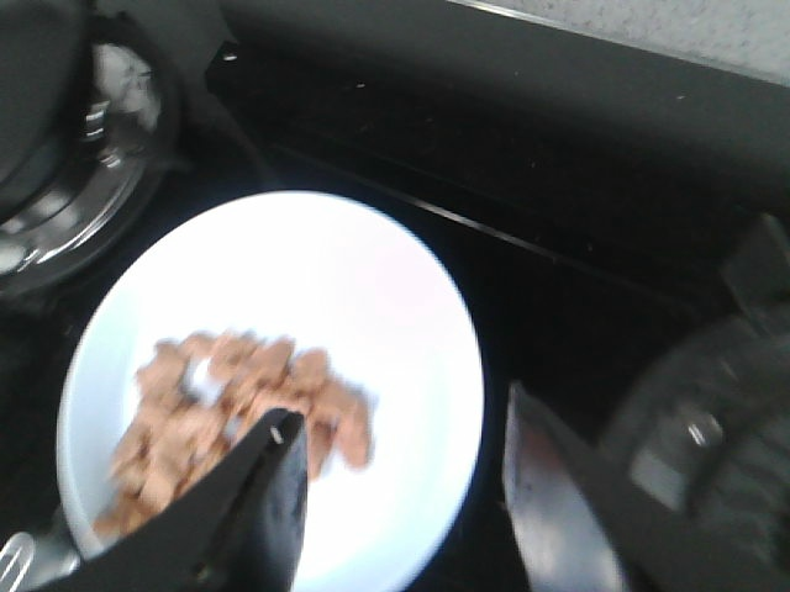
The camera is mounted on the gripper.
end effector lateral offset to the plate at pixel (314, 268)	left 1.6 inches
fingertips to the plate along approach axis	6.9 inches
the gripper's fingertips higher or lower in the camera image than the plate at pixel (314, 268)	lower
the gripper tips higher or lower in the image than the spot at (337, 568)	higher
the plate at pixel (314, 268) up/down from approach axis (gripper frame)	down 1.0 inches
